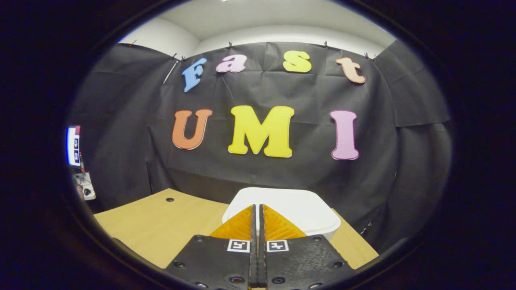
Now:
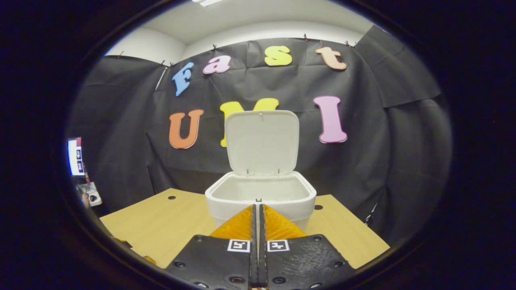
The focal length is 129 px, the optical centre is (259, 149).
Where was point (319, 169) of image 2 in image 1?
[327, 184]
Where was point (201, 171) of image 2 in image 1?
[203, 175]
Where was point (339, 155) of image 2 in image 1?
[347, 172]
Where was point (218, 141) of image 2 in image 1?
[225, 146]
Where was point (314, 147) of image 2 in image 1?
[324, 162]
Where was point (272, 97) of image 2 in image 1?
[288, 106]
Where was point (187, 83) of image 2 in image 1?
[197, 79]
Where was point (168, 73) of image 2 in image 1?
[178, 67]
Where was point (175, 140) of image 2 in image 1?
[178, 139]
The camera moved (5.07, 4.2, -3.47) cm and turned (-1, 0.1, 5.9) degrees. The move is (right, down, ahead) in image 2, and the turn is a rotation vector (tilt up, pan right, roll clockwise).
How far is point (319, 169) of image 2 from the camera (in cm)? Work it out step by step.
Same point in image 1: (327, 184)
Lens distortion: too large to triangulate
Estimated depth ≈ 64.5 cm
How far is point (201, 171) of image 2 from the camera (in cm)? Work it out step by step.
Same point in image 1: (203, 175)
Lens distortion: too large to triangulate
Estimated depth ≈ 74.7 cm
